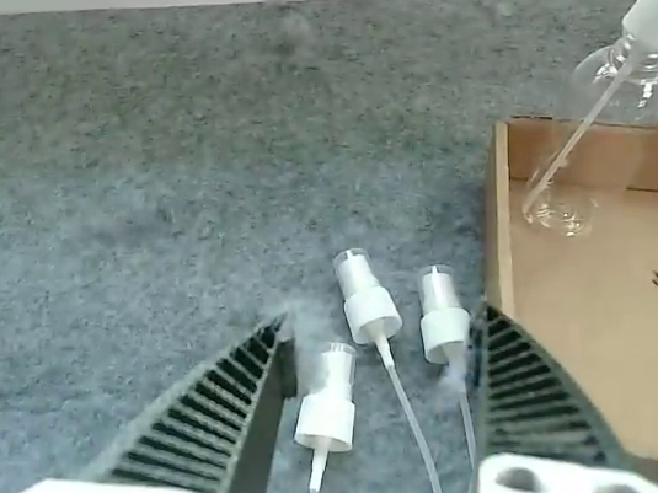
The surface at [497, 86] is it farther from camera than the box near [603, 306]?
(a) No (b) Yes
b
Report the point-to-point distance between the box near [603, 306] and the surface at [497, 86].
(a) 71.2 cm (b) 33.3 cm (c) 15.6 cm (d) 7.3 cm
c
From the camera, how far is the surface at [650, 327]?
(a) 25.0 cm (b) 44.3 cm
a
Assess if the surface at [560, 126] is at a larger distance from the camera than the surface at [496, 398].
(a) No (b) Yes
b
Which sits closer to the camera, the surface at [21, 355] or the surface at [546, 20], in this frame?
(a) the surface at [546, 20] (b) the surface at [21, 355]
b
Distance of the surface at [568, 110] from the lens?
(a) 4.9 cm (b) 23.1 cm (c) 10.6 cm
b
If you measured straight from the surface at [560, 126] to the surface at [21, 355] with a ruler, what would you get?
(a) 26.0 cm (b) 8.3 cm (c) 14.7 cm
a
